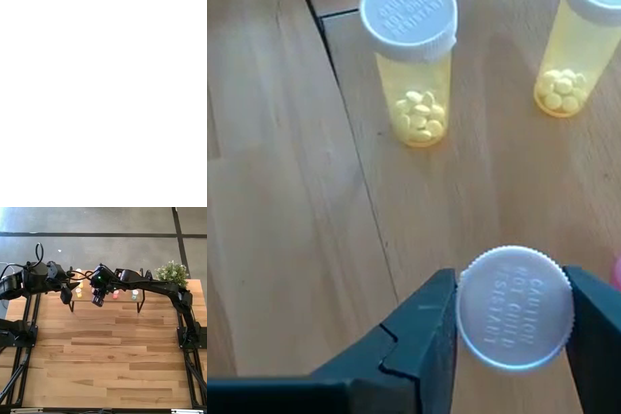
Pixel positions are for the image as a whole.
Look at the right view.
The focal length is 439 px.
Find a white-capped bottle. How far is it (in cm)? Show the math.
Pixel: (515, 308)
Opposite edges: (515, 246), (515, 371)
Size in pixels = 371 - 246 = 125 px
Real size ≈ 2.6 cm
Distance = focal length · real size / size in pixels = 439 · 2.6 / 125 = 9.1 cm
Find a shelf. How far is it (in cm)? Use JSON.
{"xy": [234, 170], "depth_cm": 31.6}
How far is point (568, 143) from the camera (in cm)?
17.4
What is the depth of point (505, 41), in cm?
18.7
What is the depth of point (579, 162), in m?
0.171
